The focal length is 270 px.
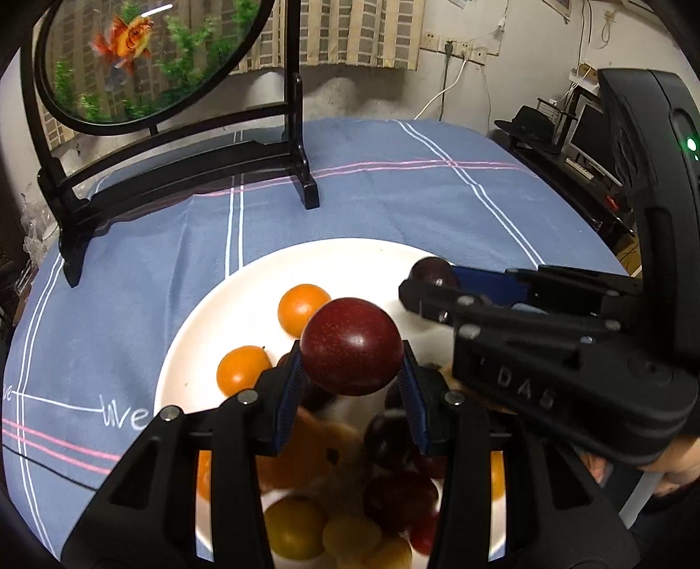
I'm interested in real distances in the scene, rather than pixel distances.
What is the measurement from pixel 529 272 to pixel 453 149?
14.12 inches

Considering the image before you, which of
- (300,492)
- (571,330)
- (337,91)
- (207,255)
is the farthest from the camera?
(337,91)

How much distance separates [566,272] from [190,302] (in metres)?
0.27

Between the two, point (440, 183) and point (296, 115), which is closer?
point (296, 115)

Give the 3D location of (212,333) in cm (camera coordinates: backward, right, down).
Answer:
(-16.5, -9.4, 3.8)

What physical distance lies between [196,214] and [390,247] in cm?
23.1

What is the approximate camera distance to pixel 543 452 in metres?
0.04

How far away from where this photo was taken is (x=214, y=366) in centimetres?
15.9

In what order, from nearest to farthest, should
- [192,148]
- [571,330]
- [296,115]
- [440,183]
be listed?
1. [571,330]
2. [296,115]
3. [440,183]
4. [192,148]

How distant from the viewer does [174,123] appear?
668 mm

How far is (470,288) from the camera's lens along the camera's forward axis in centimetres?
14.4

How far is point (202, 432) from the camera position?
6.3cm

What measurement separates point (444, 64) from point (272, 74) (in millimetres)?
654

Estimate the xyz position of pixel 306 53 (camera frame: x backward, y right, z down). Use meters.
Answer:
(-0.593, -0.128, -0.672)

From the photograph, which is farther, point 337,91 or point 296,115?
point 337,91

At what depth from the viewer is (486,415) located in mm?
63

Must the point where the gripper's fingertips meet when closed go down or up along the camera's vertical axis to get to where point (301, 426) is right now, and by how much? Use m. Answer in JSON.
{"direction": "down", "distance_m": 0.042}

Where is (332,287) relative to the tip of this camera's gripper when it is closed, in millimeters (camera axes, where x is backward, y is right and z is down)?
(-75, -13, -27)

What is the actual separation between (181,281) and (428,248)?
238 mm

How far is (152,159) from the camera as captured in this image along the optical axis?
37.1 cm

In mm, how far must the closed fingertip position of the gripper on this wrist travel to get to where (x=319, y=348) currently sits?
38

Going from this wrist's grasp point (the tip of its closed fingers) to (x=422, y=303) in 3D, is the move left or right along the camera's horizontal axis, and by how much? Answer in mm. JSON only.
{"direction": "right", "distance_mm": 35}

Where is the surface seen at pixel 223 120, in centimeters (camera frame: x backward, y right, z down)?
(-24.4, -14.3, -17.9)

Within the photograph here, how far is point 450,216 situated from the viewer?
0.29 meters

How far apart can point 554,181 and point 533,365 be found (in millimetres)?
1116

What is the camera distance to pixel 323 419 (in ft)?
0.44

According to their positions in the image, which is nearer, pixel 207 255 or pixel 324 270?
pixel 324 270
